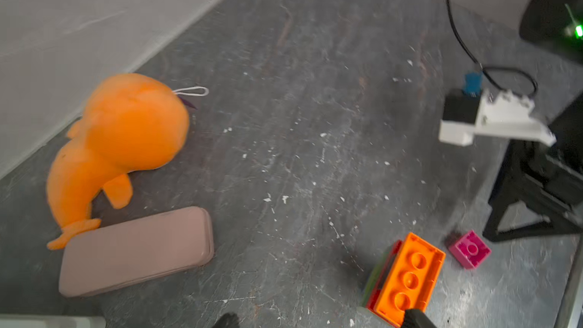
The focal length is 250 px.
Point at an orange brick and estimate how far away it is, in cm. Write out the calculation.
Location: (409, 277)
Edges: (391, 324), (429, 244)
Size in the image = √((429 − 391)² + (324 − 244)²) = 89 px
Physical size ≈ 6.5 cm
Distance from the camera = focal length × physical size ÷ size in the image = 250 × 6.5 ÷ 89 = 18.3 cm
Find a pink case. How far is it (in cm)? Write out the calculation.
Location: (136, 251)
Edges: (126, 221), (142, 282)
Size in the image = √((142 − 126)² + (282 − 221)²) = 63 px
Physical size ≈ 7.1 cm
Distance from the camera = focal length × physical size ÷ size in the image = 250 × 7.1 ÷ 63 = 28.2 cm
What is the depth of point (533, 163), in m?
0.20
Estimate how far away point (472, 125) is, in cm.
23.2
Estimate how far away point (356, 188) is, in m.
0.36
